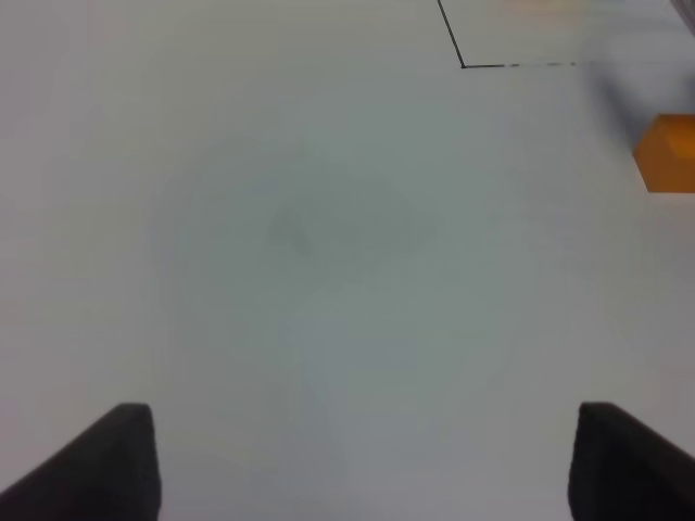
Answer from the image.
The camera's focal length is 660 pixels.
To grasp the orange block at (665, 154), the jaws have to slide right.
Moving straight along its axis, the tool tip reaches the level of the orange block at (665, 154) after 32 centimetres.
